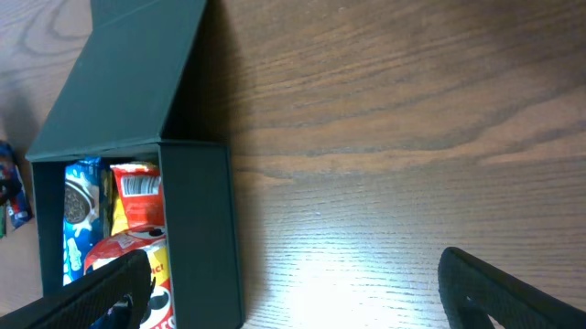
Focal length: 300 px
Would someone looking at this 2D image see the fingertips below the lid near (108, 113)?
yes

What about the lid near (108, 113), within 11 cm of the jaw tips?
no

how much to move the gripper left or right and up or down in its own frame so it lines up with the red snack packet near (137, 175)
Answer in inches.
left 5.8 in and down 2.3 in

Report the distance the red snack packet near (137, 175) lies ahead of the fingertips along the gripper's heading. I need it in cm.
18.1 cm

